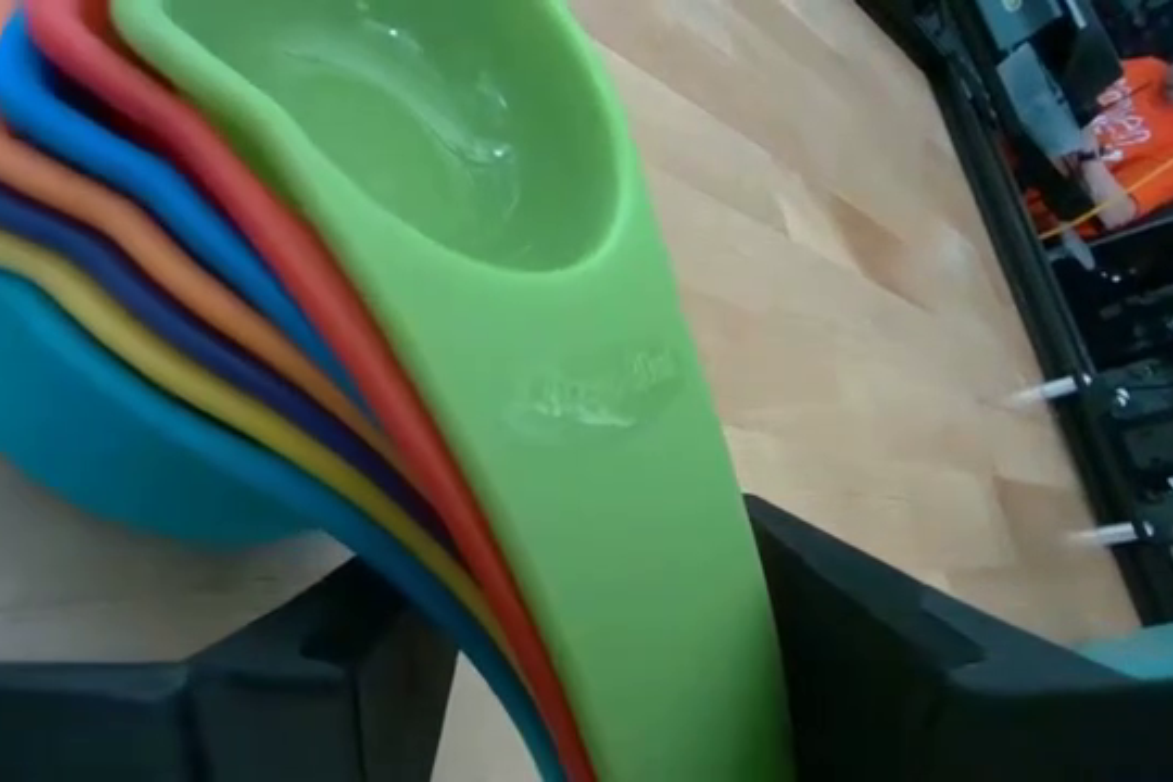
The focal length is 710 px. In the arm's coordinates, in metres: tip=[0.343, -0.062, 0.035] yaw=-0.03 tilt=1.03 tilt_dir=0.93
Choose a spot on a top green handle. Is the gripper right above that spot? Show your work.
Top green handle: pixel (709, 546)
Going straight down, the gripper lands at: (436, 560)
Error right in the image ≈ -0.016 m (measured in the arm's xy plane; from this camera angle, the point appears right of the landing spot)
Error up in the image ≈ -0.010 m
Image right, in the arm's axes = (cos(yaw), sin(yaw)) = (cos(-0.03), sin(-0.03)) = (1.000, -0.030)
Image up, in the arm's axes = (-sin(yaw), cos(yaw)) = (0.030, 1.000)
Move = error right × image right + error up × image up = -0.016 × (1.000, -0.030) + (-0.010) × (0.030, 1.000) = (-0.016, -0.010) m
Goal = tip + move = (0.343, -0.062) + (-0.016, -0.010) = (0.327, -0.072) m
Distance to move = √((-0.016)² + (-0.010)²) = 0.019 m
Lined up (within 0.02 m)? 0.019 < 0.02, so yes
